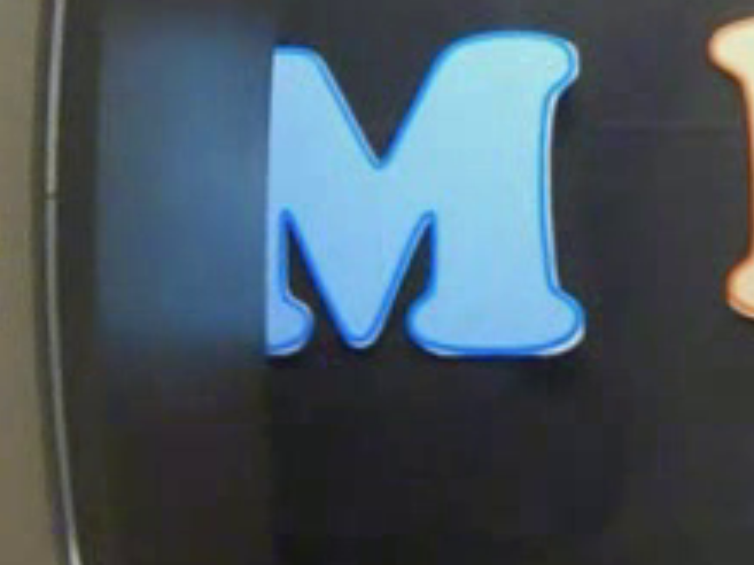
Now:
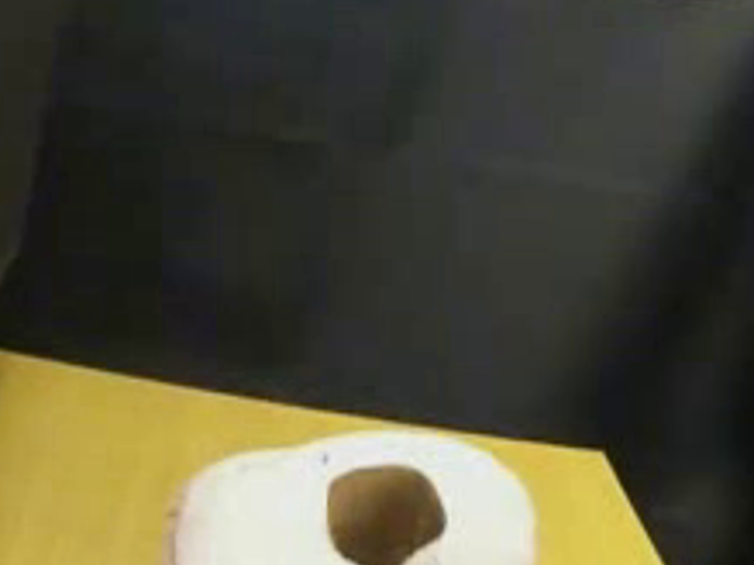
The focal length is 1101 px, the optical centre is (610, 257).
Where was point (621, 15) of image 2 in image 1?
out of view
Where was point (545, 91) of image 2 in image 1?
[740, 447]
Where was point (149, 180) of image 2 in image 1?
out of view
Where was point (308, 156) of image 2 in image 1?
[536, 535]
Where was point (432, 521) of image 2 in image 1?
out of view
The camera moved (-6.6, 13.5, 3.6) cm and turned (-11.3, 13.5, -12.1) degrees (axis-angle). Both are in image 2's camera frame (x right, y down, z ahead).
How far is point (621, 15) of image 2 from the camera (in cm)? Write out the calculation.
Same point in image 1: out of view, so can't triangulate
Estimated depth ≈ 88.9 cm
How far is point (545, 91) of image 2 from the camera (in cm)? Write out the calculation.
Same point in image 1: (740, 447)
Lens distortion: too large to triangulate
Estimated depth ≈ 88.2 cm
